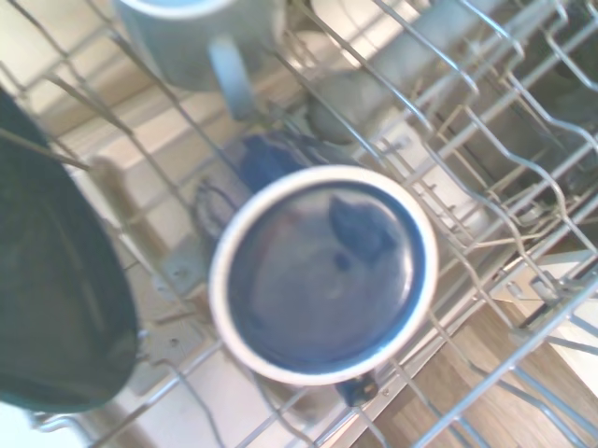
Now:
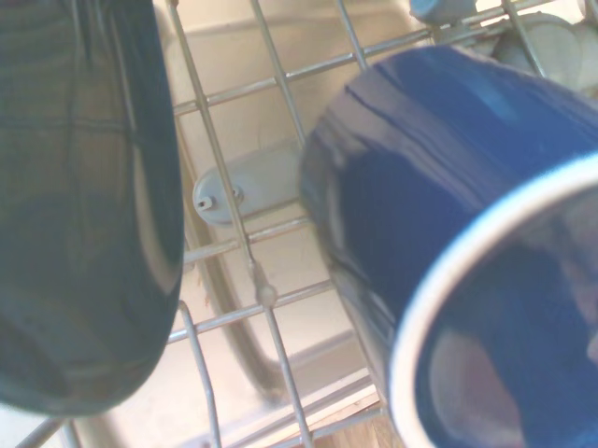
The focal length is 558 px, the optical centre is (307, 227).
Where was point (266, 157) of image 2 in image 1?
[193, 239]
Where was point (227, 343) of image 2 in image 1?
[255, 390]
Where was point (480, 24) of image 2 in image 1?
[289, 98]
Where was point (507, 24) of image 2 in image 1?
[306, 91]
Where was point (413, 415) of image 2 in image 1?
[251, 359]
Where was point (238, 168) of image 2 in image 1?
[176, 255]
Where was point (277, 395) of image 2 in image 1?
[311, 416]
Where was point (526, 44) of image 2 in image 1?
[320, 100]
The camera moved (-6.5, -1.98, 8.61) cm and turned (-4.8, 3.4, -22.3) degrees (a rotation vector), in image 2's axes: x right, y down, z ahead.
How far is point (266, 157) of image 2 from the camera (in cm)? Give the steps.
In image 1: (193, 239)
Lens distortion: small
Without the rotation = (193, 239) rotated by (4.8, -3.4, 22.3) degrees = (171, 142)
Shift in x = 171 - 266 = -95 px
Pixels from centre = 171 - 307 = -136 px
Depth = (focal length × move right - pixels from centre × move ahead) / shift = (558 × (-6.5) - (-136) × 8.61) / (-95) = (-3627 - (-1170.96)) / (-95) = -2456.04 / (-95) = 25.9 cm
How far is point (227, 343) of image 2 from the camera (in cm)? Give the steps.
In image 1: (255, 390)
Lens distortion: small
Without the rotation = (255, 390) rotated by (4.8, -3.4, 22.3) degrees = (175, 305)
Shift in x = 175 - 227 = -52 px
Pixels from centre = 175 - 307 = -132 px
Depth = (focal length × move right - pixels from centre × move ahead) / shift = (558 × (-6.5) - (-132) × 8.61) / (-52) = (-3627 - (-1136.52)) / (-52) = -2490.48 / (-52) = 47.9 cm
